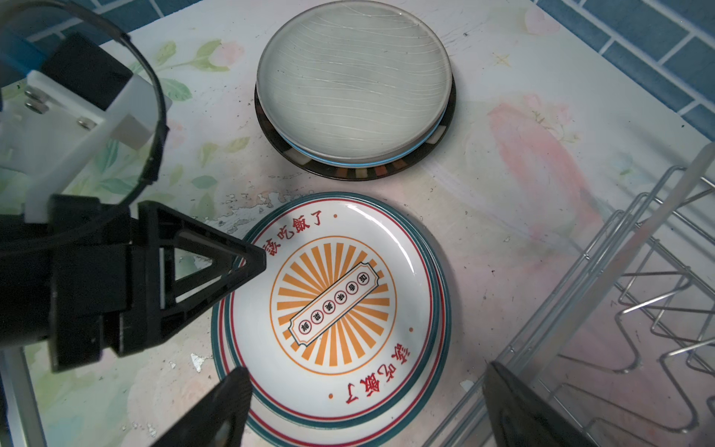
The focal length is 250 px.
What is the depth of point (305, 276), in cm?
22.8
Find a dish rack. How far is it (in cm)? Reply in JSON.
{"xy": [626, 380], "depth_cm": 22.0}
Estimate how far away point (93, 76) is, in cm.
12.8
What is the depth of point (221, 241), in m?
0.163
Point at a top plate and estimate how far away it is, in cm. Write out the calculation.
Location: (353, 82)
Edge pixels: (257, 74), (449, 89)
Apparent size = sqrt((449 - 257)**2 + (89 - 74)**2) = 193 px
True size ~ 20.3 cm
Depth = focal length * true size / apparent size = 250 * 20.3 / 193 = 26.3 cm
